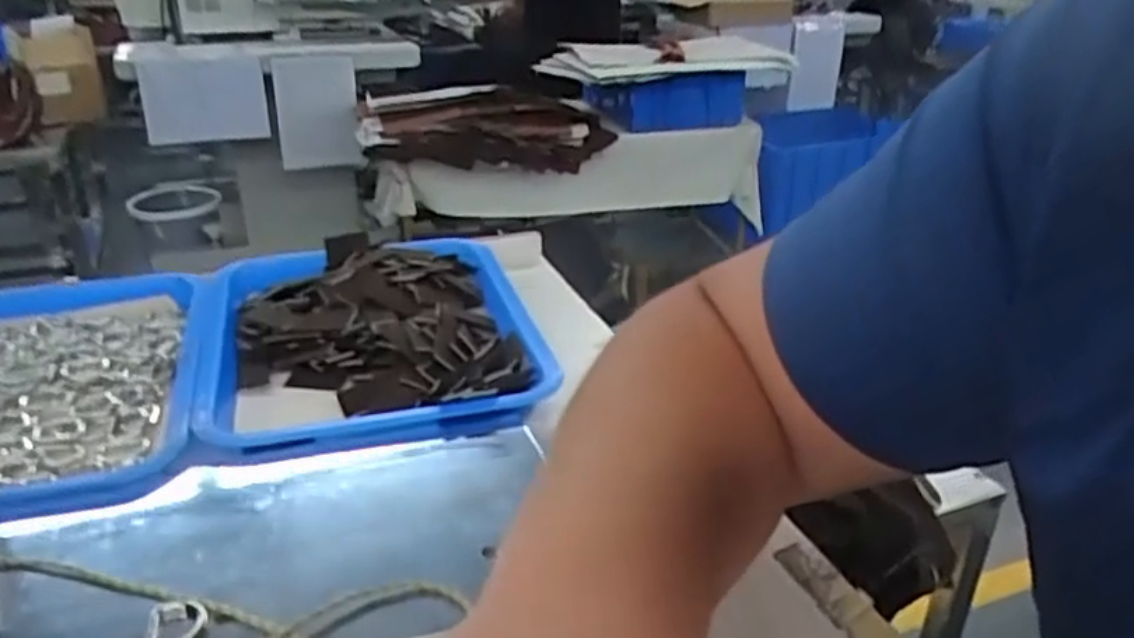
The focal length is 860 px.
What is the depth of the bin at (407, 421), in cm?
62.0
